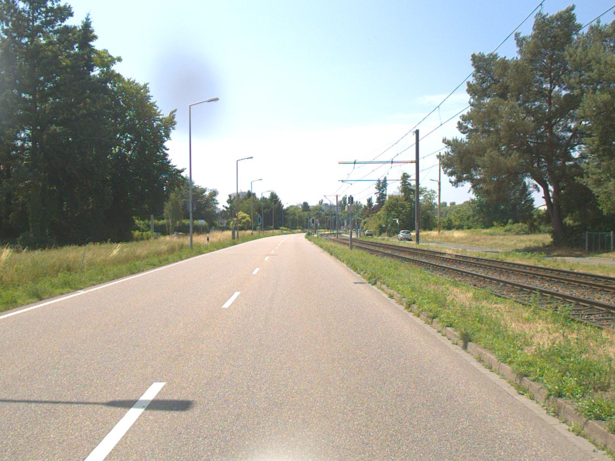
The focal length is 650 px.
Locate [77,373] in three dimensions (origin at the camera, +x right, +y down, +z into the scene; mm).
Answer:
(-2333, 1382, 6563)

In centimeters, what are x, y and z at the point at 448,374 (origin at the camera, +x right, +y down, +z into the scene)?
(144, 140, 663)

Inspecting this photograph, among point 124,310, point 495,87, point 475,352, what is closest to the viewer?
point 475,352

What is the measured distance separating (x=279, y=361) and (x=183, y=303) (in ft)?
19.4

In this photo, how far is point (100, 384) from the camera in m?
6.15

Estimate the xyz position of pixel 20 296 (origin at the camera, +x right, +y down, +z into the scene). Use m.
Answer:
(-5.74, 1.25, 12.96)

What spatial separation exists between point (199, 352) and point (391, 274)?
32.7ft

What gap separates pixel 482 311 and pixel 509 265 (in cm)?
2048

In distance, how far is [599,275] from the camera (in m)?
21.4

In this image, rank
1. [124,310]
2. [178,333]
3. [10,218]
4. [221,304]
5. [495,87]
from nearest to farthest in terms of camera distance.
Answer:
[178,333], [124,310], [221,304], [495,87], [10,218]

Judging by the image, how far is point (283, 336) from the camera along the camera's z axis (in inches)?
350

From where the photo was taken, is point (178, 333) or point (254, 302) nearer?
point (178, 333)

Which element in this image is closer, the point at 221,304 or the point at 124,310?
the point at 124,310

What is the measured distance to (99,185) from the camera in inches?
2348

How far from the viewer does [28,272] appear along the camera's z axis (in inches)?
651

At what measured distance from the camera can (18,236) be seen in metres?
48.9

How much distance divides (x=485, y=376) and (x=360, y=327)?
3.21 m

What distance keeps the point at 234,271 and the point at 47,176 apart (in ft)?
114

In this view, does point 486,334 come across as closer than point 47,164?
Yes

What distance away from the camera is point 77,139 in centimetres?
5088

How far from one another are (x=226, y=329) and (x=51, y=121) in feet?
136

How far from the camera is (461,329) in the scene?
8.33 m

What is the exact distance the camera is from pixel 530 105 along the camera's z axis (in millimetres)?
49201
